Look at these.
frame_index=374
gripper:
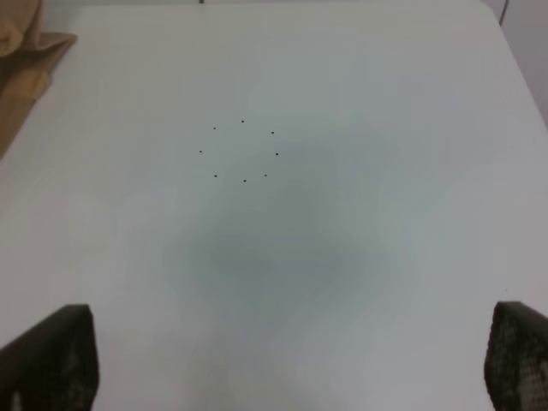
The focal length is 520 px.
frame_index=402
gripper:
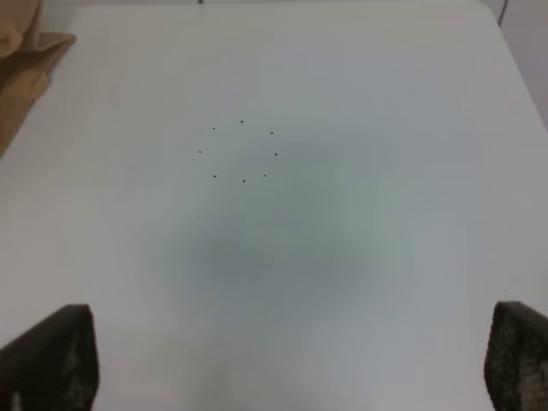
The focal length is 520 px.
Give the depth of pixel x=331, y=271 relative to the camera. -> Roughly 44.1 centimeters from the viewpoint.
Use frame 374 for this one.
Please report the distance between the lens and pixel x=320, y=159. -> It's roughly 52.3 centimeters from the lens.
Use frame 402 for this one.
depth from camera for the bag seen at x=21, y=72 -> Depth: 58.5 centimeters.
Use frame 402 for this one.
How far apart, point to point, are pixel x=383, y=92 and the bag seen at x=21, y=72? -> roughly 40.4 centimeters
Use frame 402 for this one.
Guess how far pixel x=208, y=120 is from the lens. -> It's roughly 55.9 centimeters from the lens.
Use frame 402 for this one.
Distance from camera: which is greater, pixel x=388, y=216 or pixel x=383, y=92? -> Pixel x=383, y=92 is further away.
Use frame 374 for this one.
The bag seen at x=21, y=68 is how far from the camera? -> About 59.2 centimeters from the camera.
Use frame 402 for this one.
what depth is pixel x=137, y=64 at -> It's about 62.0 centimeters away.
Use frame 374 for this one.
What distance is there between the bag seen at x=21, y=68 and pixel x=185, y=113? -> It's about 19.8 centimeters.
